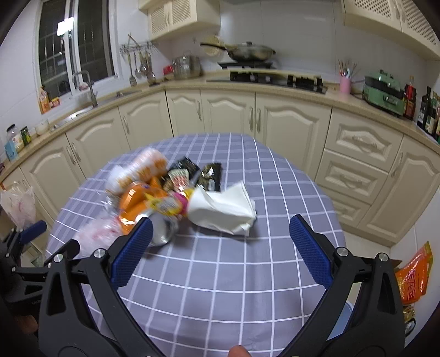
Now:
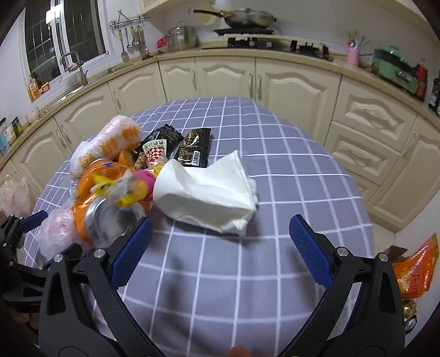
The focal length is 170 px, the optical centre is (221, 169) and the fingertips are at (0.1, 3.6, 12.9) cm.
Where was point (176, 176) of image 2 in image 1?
[204, 197]
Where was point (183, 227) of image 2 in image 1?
[205, 232]
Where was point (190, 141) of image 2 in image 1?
[206, 172]
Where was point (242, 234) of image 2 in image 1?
[247, 234]
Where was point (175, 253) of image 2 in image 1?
[200, 251]
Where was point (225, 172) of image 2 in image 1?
[235, 195]
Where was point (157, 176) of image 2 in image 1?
[191, 197]
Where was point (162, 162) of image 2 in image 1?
[188, 187]
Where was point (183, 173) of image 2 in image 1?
[207, 195]
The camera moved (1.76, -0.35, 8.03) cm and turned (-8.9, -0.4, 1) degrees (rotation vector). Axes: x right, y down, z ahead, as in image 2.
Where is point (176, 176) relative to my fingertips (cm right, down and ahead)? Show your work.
Same point in image 1: (204, 197)
Lens distortion: small
With the camera's turn undone = (204, 197) rotated by (8.9, 0.4, -1) degrees = (206, 171)
Parallax in x = 206 - 176 = 30 px
Pixels from centre = 206 - 221 = -15 px
Depth = (focal length * move right - pixels from centre * move ahead) / parallax = (170 * 1.76 - (-15) * 8.03) / 30 = (299.2 - (-120.45)) / 30 = 419.65 / 30 = 14.0 cm
Right of the camera = (x - centre x) * depth / focal length = (176 - 221) * 14.0 / 170 = -3.7 cm
Down from the camera = (y - centre y) * depth / focal length = (176 - 169) * 14.0 / 170 = 0.6 cm
Offset = (right, down, depth) - fingertips = (-3.7, 0.6, 14.0) - (0.1, 3.6, 12.9) = (-3.8, -3.0, 1.1) cm
Between the fingers? no
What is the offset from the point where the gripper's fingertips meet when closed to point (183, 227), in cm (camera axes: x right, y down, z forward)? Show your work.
Same point in image 1: (205, 232)
Lens distortion: small
With the camera's turn undone = (205, 232) rotated by (8.9, 0.4, -1) degrees = (208, 204)
Parallax in x = 208 - 183 = 25 px
Pixels from centre = 208 - 221 = -13 px
Depth = (focal length * move right - pixels from centre * move ahead) / parallax = (170 * 1.76 - (-13) * 8.03) / 25 = (299.2 - (-104.39)) / 25 = 403.59 / 25 = 16.1 cm
Right of the camera: about -3.8 cm
Down from the camera: about 5.8 cm
Offset = (right, down, depth) - fingertips = (-3.8, 5.8, 16.1) - (0.1, 3.6, 12.9) = (-3.9, 2.2, 3.2) cm
Between the fingers? no
